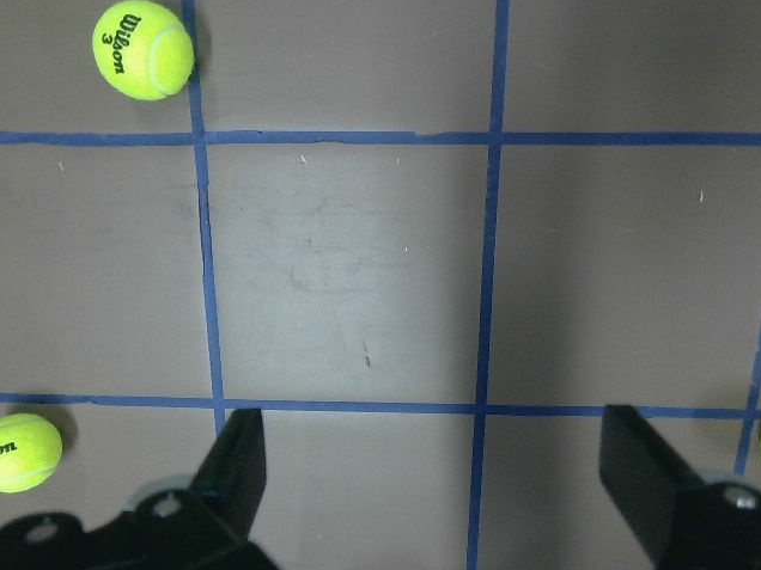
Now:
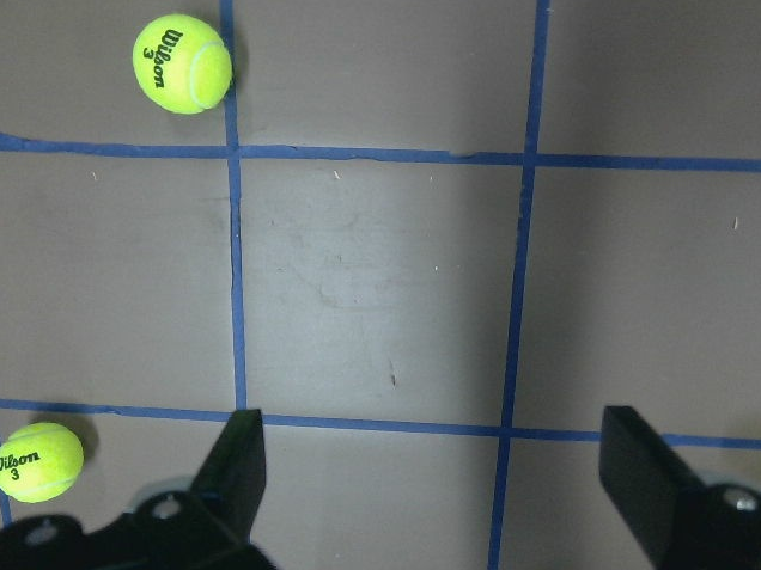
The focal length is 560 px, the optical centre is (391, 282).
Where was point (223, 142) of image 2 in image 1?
[188, 129]
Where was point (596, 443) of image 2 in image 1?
[572, 419]
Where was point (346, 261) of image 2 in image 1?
[316, 244]
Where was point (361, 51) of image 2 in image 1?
[324, 33]
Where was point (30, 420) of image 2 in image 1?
[7, 411]
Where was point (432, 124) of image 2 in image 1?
[397, 105]
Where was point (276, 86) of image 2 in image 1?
[240, 70]
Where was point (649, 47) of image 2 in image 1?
[609, 22]
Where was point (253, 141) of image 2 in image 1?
[218, 127]
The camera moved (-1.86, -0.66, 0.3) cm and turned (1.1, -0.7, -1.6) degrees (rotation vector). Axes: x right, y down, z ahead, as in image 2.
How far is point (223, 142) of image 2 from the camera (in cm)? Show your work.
Match in image 1: (188, 129)
Lens distortion: small
Corrected for the turn = (188, 129) rotated by (-1.1, 0.7, 1.6) degrees = (201, 136)
Parallax in x = 201 - 223 = -22 px
Pixels from centre = 201 - 391 = -190 px
Depth = (focal length × move right - pixels from centre × move ahead) / parallax = (560 × (-1.86) - (-190) × 0.3) / (-22) = (-1041.6 - (-57)) / (-22) = -984.6 / (-22) = 44.8 cm
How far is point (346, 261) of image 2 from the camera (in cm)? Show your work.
Match in image 1: (316, 244)
Lens distortion: small
Corrected for the turn = (316, 244) rotated by (-1.1, 0.7, 1.6) degrees = (324, 253)
Parallax in x = 324 - 346 = -22 px
Pixels from centre = 324 - 391 = -67 px
Depth = (focal length × move right - pixels from centre × move ahead) / parallax = (560 × (-1.86) - (-67) × 0.3) / (-22) = (-1041.6 - (-20.1)) / (-22) = -1021.5 / (-22) = 46.4 cm
